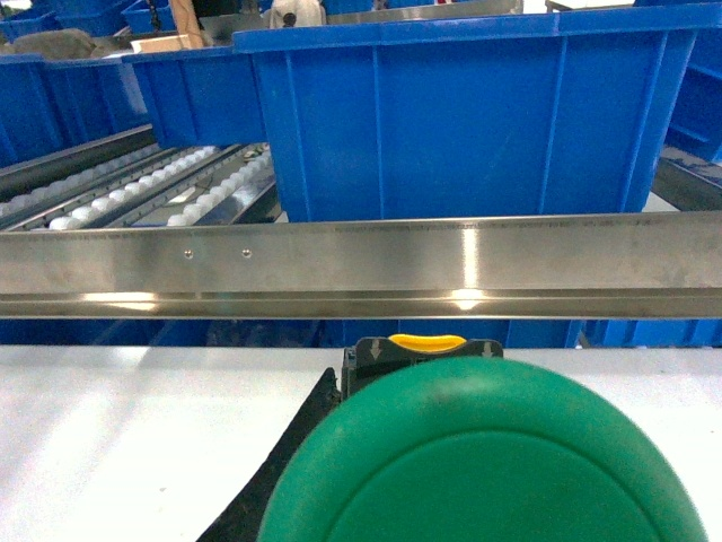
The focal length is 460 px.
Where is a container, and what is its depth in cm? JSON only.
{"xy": [199, 93], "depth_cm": 84.0}
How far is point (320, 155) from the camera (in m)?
0.380
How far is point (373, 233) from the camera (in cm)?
38.1
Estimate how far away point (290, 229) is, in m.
0.388
